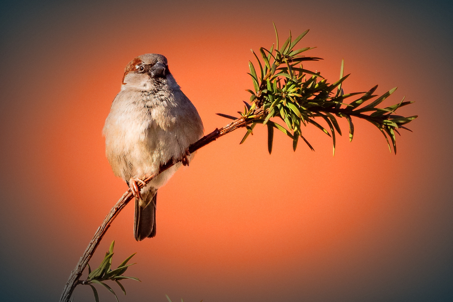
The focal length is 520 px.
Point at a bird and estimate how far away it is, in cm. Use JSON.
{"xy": [149, 133], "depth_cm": 34.0}
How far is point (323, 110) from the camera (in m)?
0.24
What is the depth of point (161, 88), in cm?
36.1
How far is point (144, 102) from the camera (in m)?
0.35
